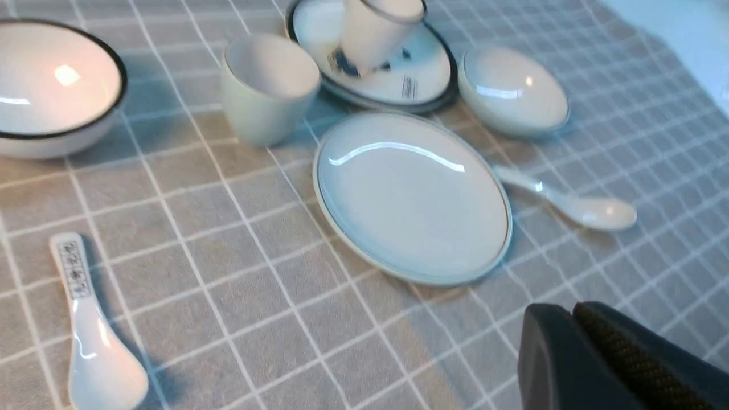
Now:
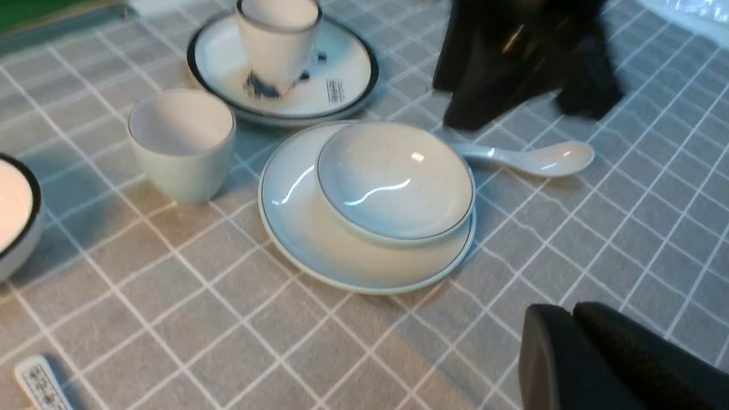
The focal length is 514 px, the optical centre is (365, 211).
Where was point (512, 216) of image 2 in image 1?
[543, 250]
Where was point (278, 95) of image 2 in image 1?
[357, 75]
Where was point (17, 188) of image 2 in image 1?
[106, 78]
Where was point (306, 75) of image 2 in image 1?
[388, 65]
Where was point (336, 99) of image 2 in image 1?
[409, 94]
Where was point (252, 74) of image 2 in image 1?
[339, 48]
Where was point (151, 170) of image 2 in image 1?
[230, 99]
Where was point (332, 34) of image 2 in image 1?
[422, 37]
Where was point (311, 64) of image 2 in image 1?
[395, 57]
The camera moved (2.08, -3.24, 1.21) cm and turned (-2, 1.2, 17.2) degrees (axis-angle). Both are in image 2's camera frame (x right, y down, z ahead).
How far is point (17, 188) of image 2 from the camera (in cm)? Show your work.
Match in image 1: (106, 78)
Lens distortion: small
Without the rotation = (106, 78) rotated by (2, -1.2, -17.2) degrees = (60, 143)
Shift in y = 143 − 188 = -45 px
Pixels from centre = 143 − 211 = -68 px
Depth = (focal length × move down − pixels from centre × move ahead) ÷ shift = (514 × (-3.24) − (-68) × 1.21) ÷ (-45) = (-1665.36 − (-82.28)) ÷ (-45) = -1583.08 ÷ (-45) = 35.2 cm
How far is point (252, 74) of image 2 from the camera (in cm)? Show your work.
Match in image 1: (339, 48)
Lens distortion: small
Without the rotation = (339, 48) rotated by (2, -1.2, -17.2) degrees = (278, 45)
Shift in y = 45 − 74 = -29 px
Pixels from centre = 45 − 211 = -166 px
Depth = (focal length × move down − pixels from centre × move ahead) ÷ shift = (514 × (-3.24) − (-166) × 1.21) ÷ (-29) = (-1665.36 − (-200.86)) ÷ (-29) = -1464.5 ÷ (-29) = 50.5 cm
